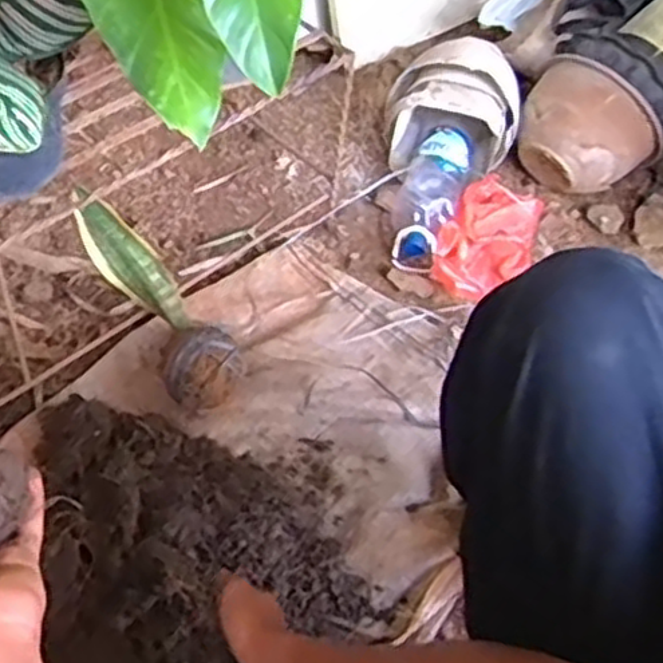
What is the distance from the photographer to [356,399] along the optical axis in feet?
3.521

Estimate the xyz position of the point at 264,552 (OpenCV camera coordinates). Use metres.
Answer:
(-0.071, 0.231, 0.933)

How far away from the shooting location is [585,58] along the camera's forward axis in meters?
1.249

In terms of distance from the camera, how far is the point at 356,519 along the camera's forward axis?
0.963 metres

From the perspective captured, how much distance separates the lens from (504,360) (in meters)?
0.535

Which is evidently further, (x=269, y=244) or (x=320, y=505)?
(x=269, y=244)

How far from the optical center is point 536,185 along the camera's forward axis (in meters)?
1.365

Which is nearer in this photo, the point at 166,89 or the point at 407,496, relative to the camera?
the point at 166,89

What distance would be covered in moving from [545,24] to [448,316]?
56.9 cm

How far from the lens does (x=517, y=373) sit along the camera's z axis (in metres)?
0.526

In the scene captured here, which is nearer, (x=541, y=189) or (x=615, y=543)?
(x=615, y=543)

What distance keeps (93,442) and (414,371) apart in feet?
1.325

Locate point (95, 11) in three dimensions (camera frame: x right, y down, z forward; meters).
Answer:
(-0.182, -0.247, 0.659)

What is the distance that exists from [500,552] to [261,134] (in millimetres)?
999

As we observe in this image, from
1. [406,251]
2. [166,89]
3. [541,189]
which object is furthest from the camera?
[541,189]

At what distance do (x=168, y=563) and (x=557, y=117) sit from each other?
0.815 meters

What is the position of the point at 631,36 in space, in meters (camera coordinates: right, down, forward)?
(0.444, -0.436, 1.297)

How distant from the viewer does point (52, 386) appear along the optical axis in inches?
40.95

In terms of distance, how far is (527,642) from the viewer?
0.518m

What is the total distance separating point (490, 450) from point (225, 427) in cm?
54.5

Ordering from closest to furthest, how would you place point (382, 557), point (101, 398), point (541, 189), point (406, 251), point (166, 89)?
point (166, 89)
point (382, 557)
point (101, 398)
point (406, 251)
point (541, 189)

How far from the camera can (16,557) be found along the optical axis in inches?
17.75

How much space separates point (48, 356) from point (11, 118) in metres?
0.449
